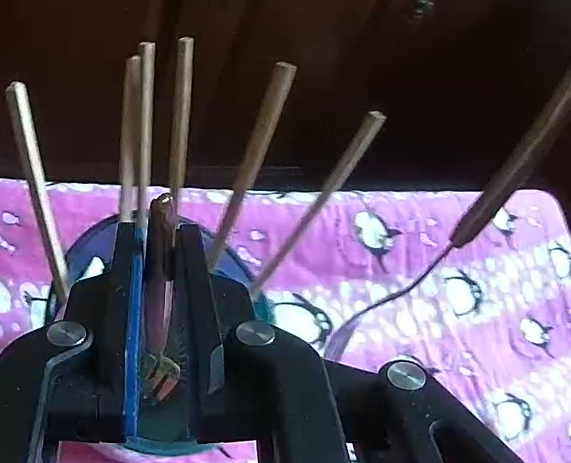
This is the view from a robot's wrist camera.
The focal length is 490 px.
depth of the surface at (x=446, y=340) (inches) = 18.3
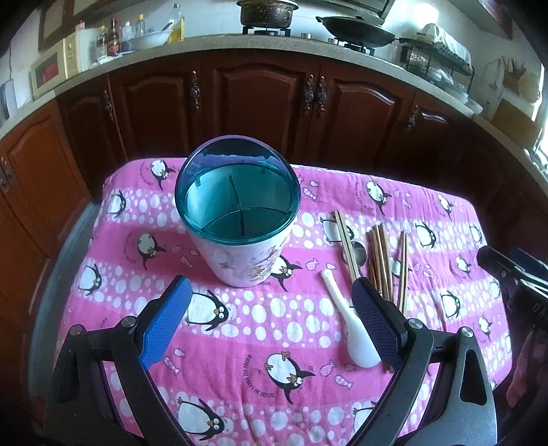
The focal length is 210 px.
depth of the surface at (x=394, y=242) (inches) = 12.6
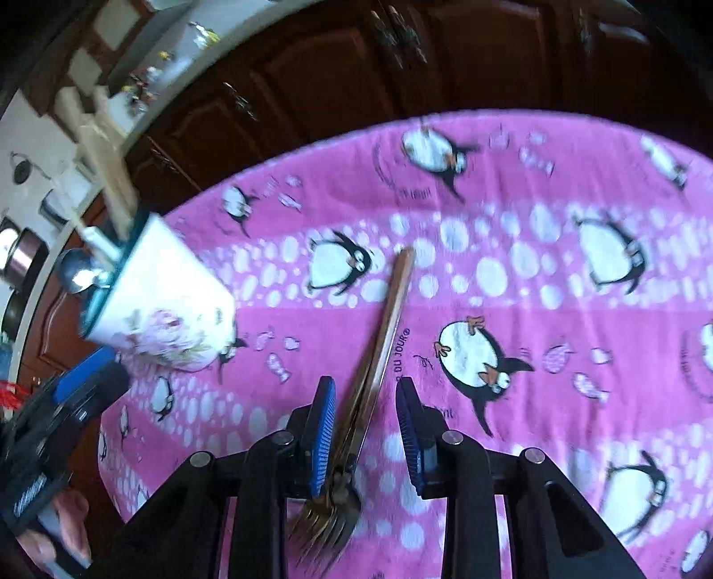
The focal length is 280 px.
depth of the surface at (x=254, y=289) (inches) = 8.9
